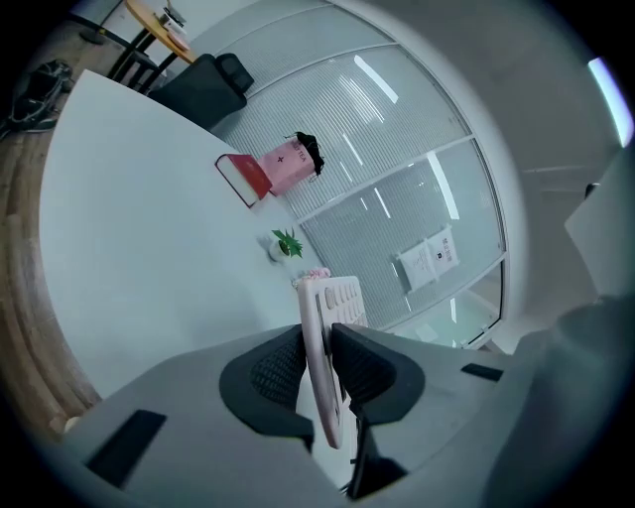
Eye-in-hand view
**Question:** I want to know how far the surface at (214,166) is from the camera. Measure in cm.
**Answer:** The depth is 35.2 centimeters.

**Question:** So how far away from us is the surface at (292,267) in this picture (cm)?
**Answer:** Its depth is about 54.3 centimeters.

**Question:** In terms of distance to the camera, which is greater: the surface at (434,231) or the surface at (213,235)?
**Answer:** The surface at (434,231) is more distant.

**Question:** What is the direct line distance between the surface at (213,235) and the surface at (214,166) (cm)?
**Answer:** Best guess: 25.9 centimeters.

